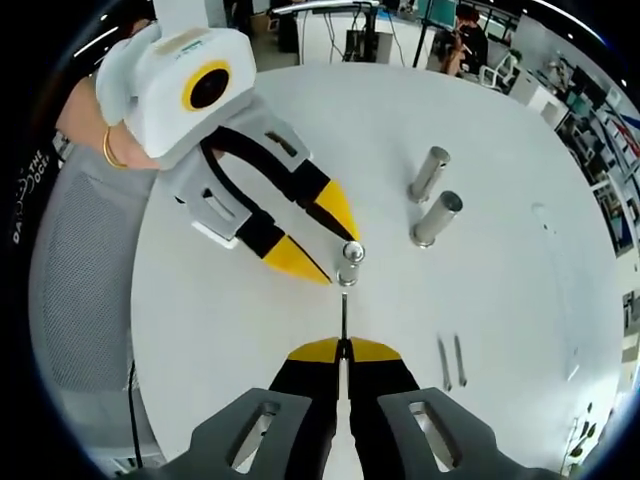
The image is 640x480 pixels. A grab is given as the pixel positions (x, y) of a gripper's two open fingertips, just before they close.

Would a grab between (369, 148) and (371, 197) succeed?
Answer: No

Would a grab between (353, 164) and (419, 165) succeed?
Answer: No

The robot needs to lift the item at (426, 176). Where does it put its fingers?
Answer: [[410, 164], [446, 186]]

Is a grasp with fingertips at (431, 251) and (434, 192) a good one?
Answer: Yes

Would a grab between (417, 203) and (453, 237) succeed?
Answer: Yes

